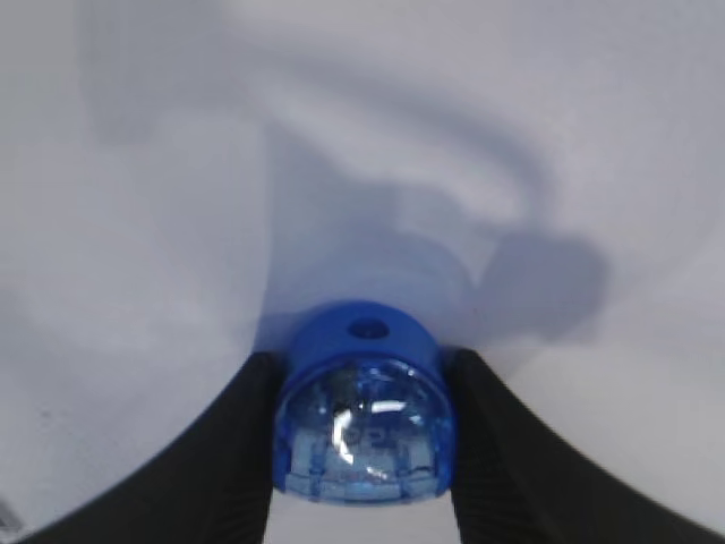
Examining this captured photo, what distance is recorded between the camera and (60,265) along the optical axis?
11.1cm

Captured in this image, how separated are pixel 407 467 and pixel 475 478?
15 millimetres

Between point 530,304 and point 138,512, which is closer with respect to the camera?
point 138,512

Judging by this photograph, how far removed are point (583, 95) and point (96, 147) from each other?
0.285ft

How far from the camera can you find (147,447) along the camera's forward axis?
0.424 feet

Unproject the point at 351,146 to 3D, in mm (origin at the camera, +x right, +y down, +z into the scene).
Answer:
(-2, -19, 101)

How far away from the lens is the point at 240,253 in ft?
0.359

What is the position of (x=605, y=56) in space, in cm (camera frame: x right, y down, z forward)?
(4.0, -3.3, 9.4)

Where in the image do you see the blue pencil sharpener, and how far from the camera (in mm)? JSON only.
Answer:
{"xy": [364, 413], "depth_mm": 100}

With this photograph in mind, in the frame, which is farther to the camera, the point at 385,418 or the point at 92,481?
the point at 92,481

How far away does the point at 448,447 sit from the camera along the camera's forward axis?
0.338 feet

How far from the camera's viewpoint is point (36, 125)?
10.0 centimetres

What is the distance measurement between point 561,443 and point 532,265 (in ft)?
0.126

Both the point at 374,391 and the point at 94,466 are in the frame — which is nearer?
the point at 374,391

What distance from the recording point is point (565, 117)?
98 mm

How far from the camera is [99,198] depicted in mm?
105

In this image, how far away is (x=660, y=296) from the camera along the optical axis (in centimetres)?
11.3
